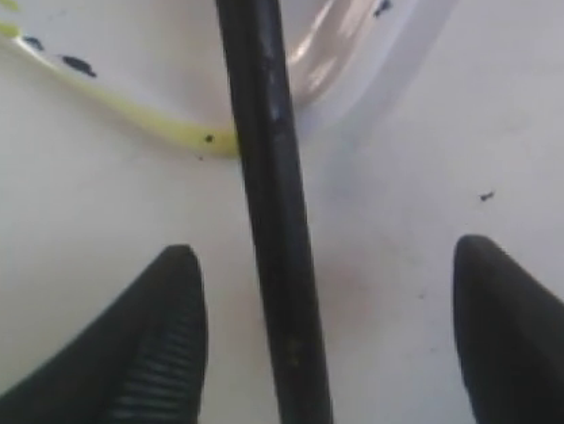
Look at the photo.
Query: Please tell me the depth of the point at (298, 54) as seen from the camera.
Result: About 14.3 centimetres.
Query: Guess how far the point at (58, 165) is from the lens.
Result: About 15.8 centimetres.
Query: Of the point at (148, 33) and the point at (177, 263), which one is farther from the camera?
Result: The point at (148, 33).
